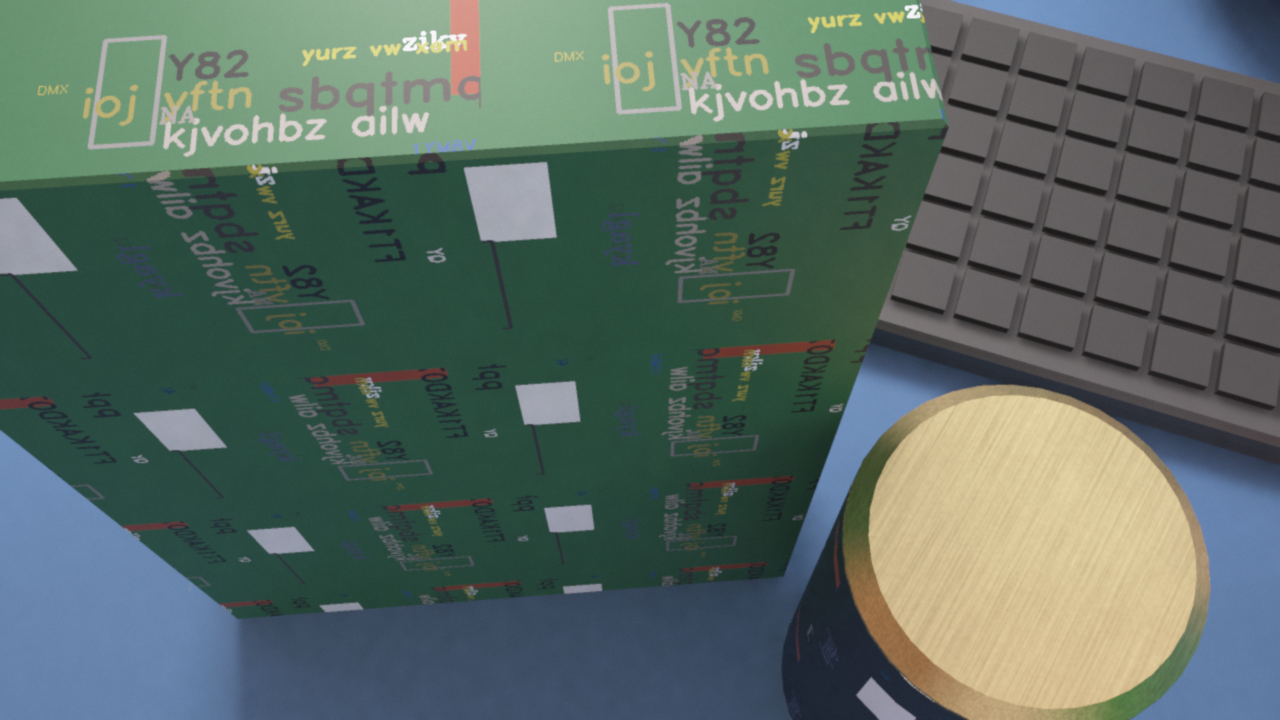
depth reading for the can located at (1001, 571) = 216 mm
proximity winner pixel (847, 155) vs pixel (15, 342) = pixel (847, 155)
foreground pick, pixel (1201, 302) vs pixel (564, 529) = pixel (564, 529)
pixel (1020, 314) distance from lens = 360 mm
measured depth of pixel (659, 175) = 158 mm
